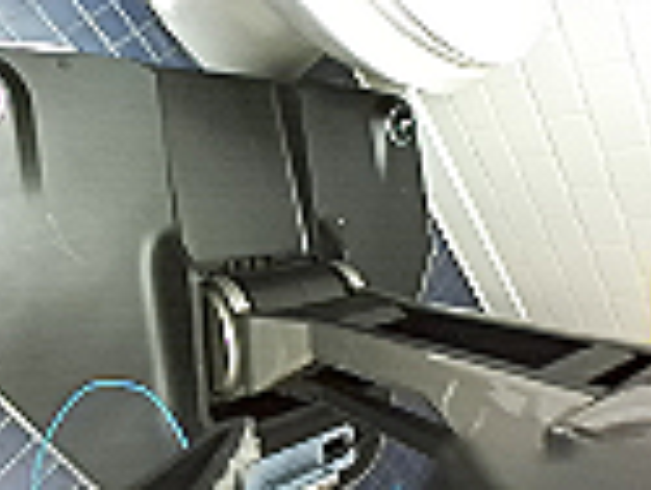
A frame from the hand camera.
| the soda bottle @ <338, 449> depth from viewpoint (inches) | not in this picture |
